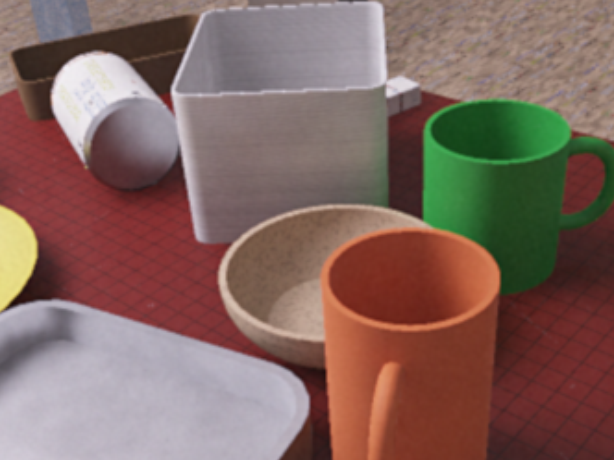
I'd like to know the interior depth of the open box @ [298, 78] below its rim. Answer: 106 millimeters
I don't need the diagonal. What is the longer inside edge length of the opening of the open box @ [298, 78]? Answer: 153 millimeters
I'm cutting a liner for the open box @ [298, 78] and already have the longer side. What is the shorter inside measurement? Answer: 130 millimeters
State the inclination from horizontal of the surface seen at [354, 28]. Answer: 90 degrees
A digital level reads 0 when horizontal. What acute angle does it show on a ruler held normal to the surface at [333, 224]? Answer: 14 degrees
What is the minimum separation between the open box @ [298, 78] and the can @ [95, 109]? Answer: 19 millimeters
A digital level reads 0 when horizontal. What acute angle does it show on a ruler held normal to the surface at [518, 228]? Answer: 0 degrees
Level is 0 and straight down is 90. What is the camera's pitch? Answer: 32 degrees
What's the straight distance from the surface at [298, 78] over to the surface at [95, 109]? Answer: 162 millimeters
